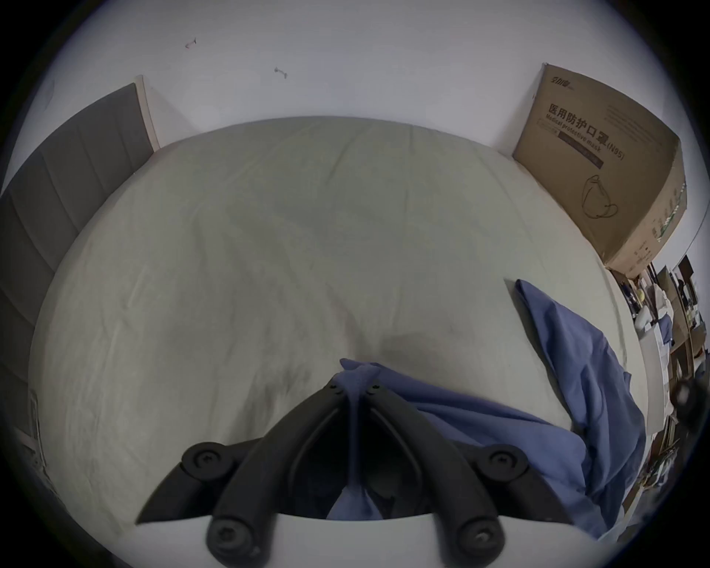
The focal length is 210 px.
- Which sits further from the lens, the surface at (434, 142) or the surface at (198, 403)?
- The surface at (434, 142).
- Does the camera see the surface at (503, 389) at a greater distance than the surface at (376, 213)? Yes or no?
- no
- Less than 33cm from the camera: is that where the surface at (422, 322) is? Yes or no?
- yes
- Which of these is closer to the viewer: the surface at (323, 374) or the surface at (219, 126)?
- Looks like the surface at (323, 374).
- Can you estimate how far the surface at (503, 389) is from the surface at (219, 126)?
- Straight line: 100.5cm.
